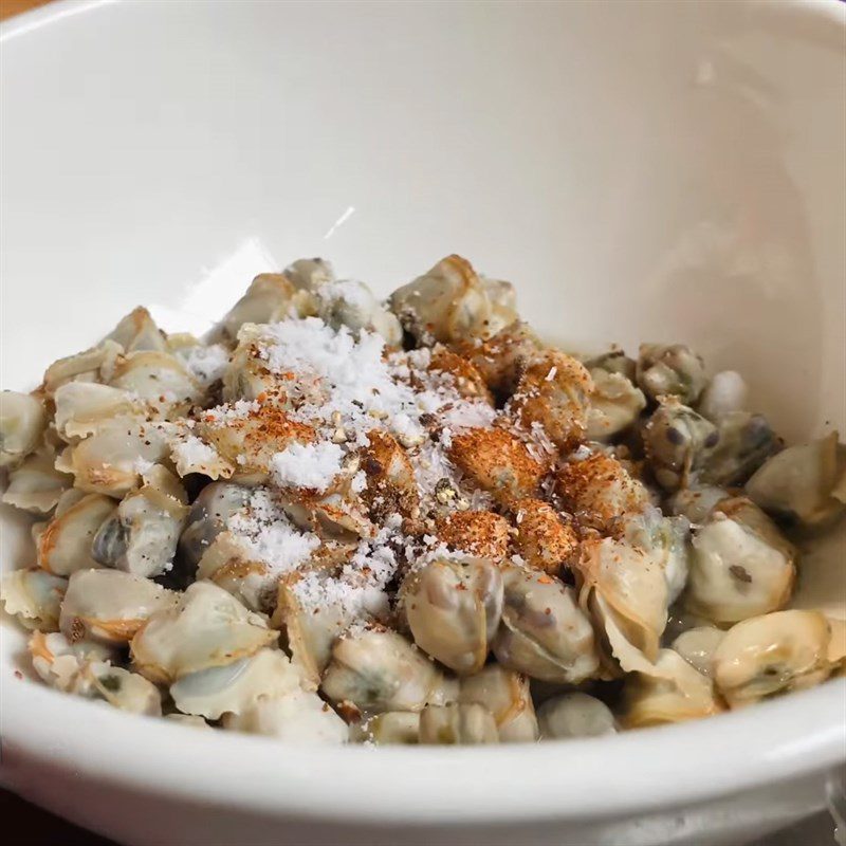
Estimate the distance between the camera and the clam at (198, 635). About 28.7 centimeters from the camera.
